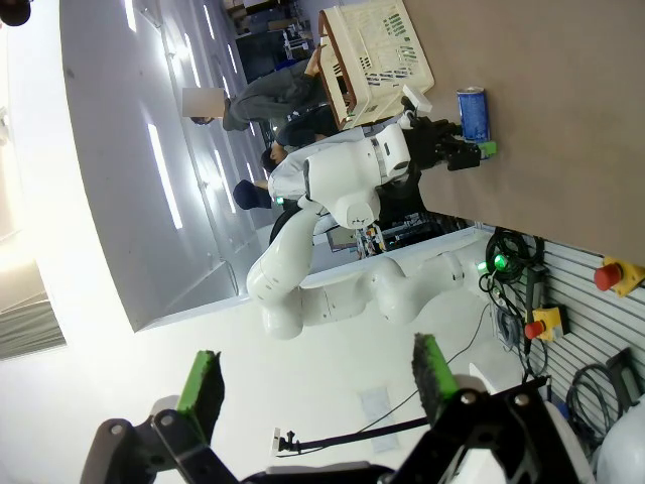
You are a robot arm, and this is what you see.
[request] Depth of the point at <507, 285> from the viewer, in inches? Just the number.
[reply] 36.4
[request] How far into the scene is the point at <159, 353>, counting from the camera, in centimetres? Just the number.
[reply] 211.1
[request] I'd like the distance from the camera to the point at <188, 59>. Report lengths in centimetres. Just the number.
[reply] 453.1
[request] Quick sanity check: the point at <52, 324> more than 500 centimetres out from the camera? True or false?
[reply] false
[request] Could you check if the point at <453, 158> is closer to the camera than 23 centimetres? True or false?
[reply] false
